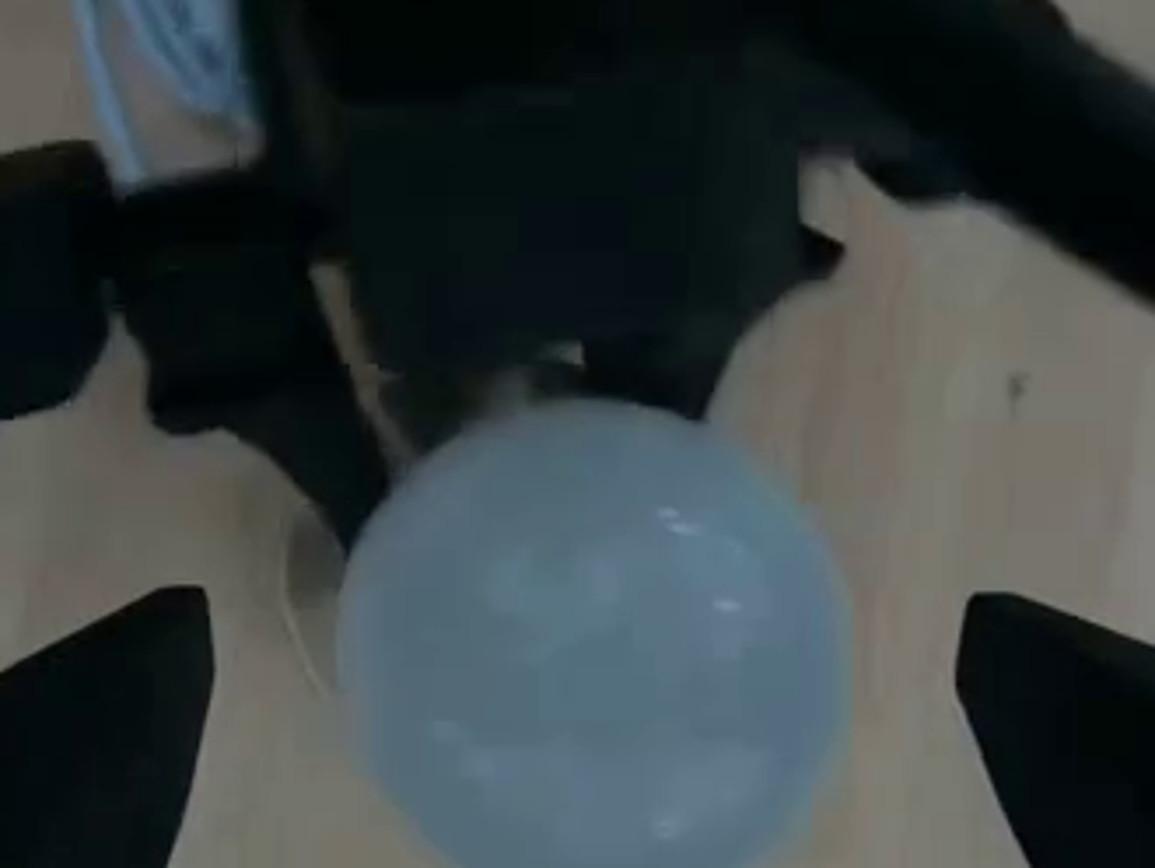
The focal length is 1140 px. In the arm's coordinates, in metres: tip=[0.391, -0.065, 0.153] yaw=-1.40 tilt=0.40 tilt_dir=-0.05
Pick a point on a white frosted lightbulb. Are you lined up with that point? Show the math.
White frosted lightbulb: at (593, 645)
Where the gripper would land: (559, 616)
Error right in the picture ~ 0.003 m
Error up in the picture ~ -0.004 m
Picture right, in the arm's axes = (cos(yaw), sin(yaw)) = (cos(-1.40), sin(-1.40)) = (0.170, -0.985)
Picture up, in the arm's axes = (-sin(yaw), cos(yaw)) = (0.985, 0.170)
Move = error right * picture right + error up * picture up = 0.003 * (0.170, -0.985) + (-0.004) * (0.985, 0.170) = (-0.003, -0.004) m
Target = tip + move = (0.391, -0.065) + (-0.003, -0.004) = (0.388, -0.069) m
Distance to move = sqrt((-0.003)**2 + (-0.004)**2) = 0.005 m
Lined up (within 0.02 m)? 0.005 < 0.02, so yes
